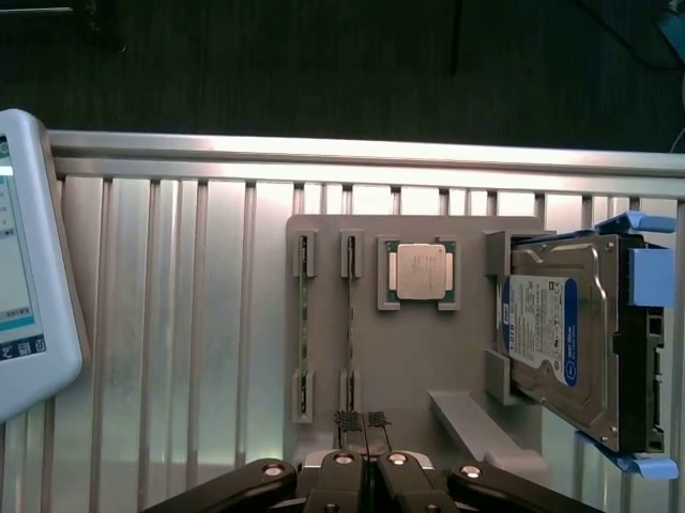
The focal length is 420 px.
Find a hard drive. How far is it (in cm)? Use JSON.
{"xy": [581, 342], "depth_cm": 21.6}
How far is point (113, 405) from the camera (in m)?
0.343
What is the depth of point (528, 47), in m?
1.227
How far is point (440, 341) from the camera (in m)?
0.337
